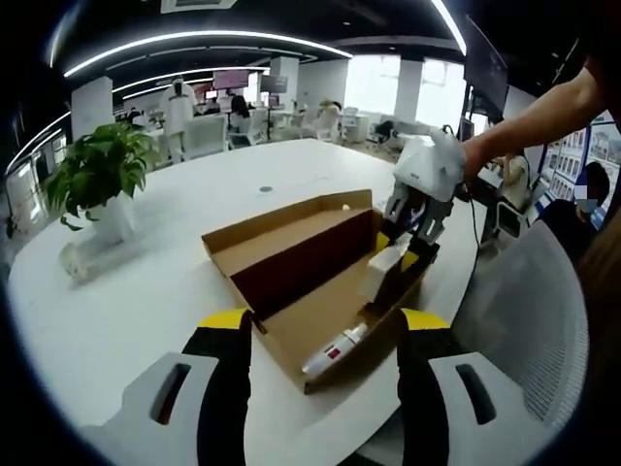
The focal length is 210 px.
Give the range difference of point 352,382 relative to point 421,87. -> -348.7 cm
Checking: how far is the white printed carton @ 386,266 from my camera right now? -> 25.3 cm
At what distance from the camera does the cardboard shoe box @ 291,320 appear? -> 27.6 cm
